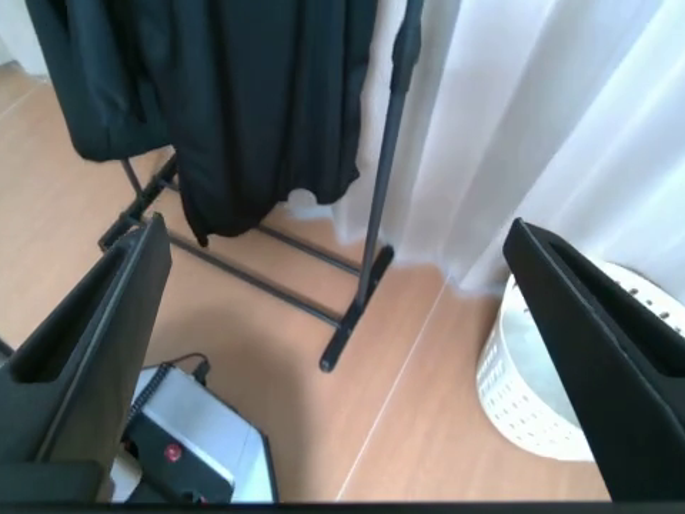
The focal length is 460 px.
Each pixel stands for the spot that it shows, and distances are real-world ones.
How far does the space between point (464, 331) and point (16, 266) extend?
1261mm

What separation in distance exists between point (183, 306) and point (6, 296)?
499 millimetres

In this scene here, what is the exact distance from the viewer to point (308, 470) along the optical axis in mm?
1045

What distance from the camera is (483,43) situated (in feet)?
2.530

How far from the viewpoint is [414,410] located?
113.0cm

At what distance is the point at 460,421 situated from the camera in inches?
44.38

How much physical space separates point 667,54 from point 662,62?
0.011 metres

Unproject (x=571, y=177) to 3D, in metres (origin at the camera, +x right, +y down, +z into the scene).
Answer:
(0.422, -0.147, 0.885)

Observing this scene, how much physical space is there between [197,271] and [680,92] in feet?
3.581

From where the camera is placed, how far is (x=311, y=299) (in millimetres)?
1243

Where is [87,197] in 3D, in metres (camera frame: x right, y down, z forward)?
(-0.798, -0.185, 1.366)

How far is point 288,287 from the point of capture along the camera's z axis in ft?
4.115

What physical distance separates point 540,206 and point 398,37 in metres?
0.532

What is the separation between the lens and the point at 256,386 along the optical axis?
1.122m

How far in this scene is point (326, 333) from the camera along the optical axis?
1202mm

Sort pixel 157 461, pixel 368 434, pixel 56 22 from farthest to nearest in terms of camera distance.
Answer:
1. pixel 368 434
2. pixel 157 461
3. pixel 56 22

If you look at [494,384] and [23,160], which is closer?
[494,384]

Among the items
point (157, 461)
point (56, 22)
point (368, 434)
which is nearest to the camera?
point (56, 22)

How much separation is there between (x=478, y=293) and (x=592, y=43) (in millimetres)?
731

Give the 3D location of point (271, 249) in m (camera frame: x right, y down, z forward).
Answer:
(-0.205, -0.022, 1.308)

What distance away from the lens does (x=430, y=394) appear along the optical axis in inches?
45.27

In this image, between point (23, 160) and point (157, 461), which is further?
point (23, 160)
